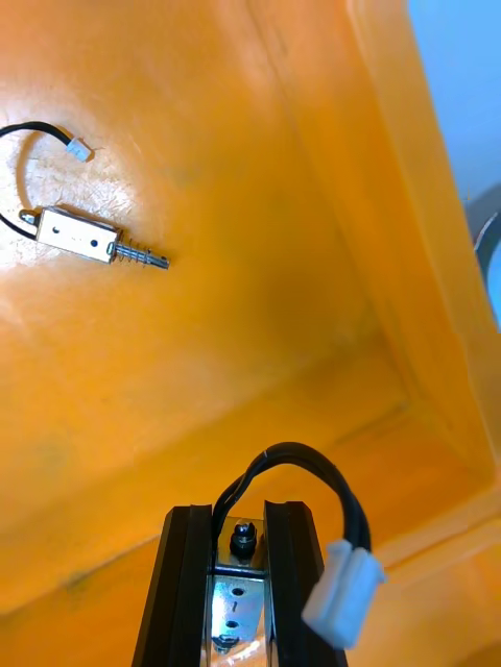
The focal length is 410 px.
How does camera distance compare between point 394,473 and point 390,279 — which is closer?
point 390,279

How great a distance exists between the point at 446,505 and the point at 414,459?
2.9cm

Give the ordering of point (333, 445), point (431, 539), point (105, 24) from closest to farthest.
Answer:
point (105, 24), point (431, 539), point (333, 445)

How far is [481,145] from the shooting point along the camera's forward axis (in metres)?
0.191

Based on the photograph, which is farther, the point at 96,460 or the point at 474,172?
the point at 96,460

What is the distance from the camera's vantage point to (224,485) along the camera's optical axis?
0.235 m

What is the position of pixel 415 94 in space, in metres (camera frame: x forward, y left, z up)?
(0.116, -0.050, 0.065)

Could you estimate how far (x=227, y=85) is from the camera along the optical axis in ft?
0.540

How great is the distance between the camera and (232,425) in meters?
0.222

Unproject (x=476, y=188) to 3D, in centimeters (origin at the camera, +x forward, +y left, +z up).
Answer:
(19.8, -11.5, 6.6)

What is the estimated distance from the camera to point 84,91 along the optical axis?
158 mm

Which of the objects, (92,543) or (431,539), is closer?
(431,539)

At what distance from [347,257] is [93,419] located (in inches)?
5.93

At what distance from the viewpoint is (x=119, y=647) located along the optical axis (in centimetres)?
19.9

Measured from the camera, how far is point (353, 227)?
7.34 inches

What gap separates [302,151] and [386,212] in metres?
0.054

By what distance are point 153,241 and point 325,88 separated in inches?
3.59

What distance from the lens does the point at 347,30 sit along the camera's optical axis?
111mm

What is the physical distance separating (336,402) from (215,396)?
67mm

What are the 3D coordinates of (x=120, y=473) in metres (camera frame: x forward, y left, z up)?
(0.223, 0.065, -0.082)

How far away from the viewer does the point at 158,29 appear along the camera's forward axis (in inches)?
6.09

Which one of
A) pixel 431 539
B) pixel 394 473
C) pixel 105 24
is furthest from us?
pixel 394 473

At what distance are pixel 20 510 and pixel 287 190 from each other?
0.715ft
